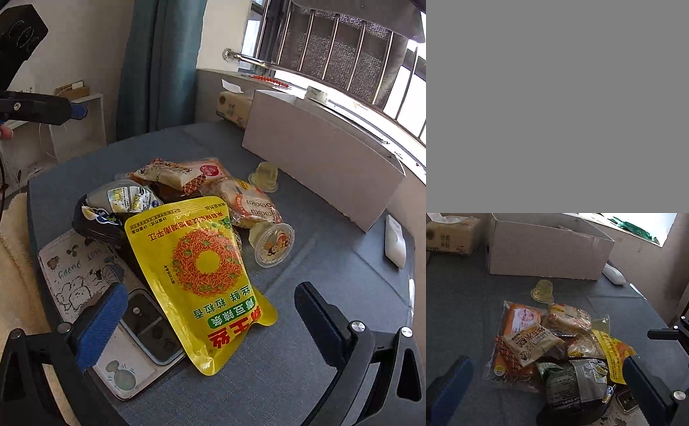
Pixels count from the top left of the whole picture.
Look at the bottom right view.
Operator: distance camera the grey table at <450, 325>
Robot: About 237 mm.
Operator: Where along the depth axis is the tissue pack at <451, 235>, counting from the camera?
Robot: 333 mm, roughly.
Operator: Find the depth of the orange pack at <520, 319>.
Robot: 275 mm, roughly.
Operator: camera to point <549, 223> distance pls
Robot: Approximately 505 mm.
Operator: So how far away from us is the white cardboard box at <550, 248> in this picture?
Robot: The depth is 357 mm.
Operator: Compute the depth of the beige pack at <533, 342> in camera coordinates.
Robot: 224 mm, roughly.
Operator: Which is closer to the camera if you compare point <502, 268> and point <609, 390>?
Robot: point <609, 390>
